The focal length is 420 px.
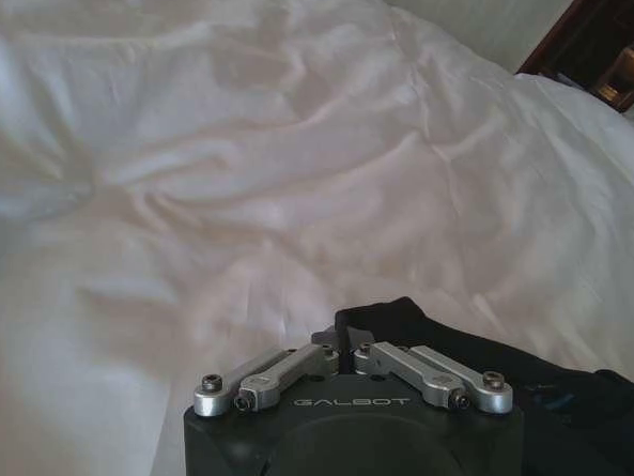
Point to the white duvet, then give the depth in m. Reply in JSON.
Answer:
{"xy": [240, 171], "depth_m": 0.328}

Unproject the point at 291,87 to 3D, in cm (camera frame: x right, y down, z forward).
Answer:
(-2.7, -16.1, 44.9)

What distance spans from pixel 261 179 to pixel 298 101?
0.139m

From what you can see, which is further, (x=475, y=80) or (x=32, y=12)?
(x=475, y=80)

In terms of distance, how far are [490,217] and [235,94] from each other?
0.291m

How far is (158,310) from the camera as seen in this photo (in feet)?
0.693

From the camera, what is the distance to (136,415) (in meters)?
0.166

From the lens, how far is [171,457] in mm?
158

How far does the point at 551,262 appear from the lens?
451 mm

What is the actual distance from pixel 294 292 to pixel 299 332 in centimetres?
3.3

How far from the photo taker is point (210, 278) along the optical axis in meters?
0.245

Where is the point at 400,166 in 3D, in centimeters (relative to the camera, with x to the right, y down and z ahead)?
(8.4, -7.2, 42.6)

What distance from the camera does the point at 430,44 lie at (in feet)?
3.201

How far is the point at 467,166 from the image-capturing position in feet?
1.747

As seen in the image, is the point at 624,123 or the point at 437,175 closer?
the point at 437,175

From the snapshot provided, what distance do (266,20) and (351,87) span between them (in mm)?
156

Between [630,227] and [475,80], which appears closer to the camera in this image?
[630,227]

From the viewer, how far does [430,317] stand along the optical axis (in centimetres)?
30.0
